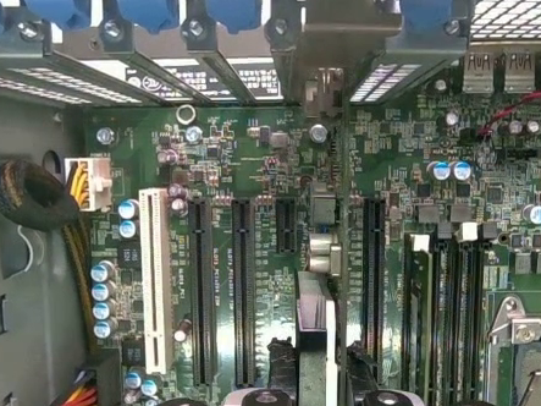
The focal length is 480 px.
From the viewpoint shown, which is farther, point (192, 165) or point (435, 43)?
point (192, 165)

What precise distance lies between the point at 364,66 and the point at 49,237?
0.15m

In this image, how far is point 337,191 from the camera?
223 mm

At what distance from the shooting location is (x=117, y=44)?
0.392ft

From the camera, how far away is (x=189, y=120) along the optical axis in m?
0.23

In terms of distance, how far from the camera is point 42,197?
0.18 metres

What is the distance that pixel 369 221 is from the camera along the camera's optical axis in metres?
0.22

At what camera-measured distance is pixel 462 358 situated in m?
0.23

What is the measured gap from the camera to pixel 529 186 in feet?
0.72

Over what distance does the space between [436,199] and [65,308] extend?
179 millimetres

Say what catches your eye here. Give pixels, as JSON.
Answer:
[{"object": "thin dark rectangular gpu card", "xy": [314, 383]}]

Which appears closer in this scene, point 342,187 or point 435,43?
point 435,43

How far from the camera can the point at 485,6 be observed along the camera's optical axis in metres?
0.14

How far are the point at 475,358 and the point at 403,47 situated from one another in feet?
0.57

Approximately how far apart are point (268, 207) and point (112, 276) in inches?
3.21

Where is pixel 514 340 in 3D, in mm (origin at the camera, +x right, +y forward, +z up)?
(117, 222, -66)

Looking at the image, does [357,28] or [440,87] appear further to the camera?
[440,87]

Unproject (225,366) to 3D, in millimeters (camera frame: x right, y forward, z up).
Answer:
(-22, 235, -80)
